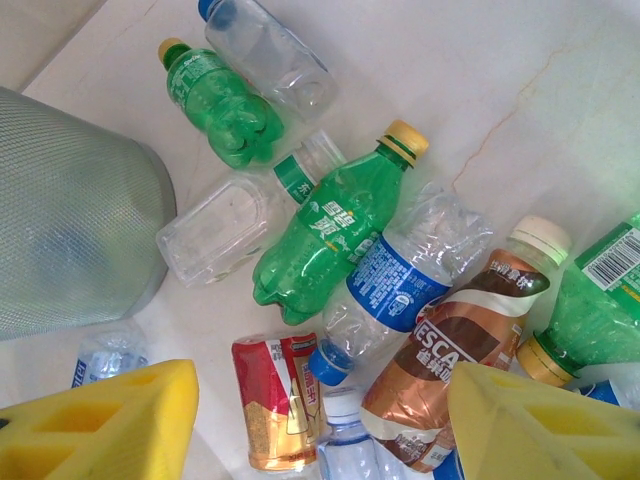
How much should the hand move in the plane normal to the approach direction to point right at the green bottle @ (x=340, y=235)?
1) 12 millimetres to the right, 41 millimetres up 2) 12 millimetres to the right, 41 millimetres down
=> 2
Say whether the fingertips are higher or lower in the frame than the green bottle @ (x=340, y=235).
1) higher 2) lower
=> 2
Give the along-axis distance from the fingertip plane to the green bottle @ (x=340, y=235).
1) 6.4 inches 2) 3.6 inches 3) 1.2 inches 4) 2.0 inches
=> 1
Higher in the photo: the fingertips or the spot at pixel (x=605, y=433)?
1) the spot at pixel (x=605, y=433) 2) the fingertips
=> 2
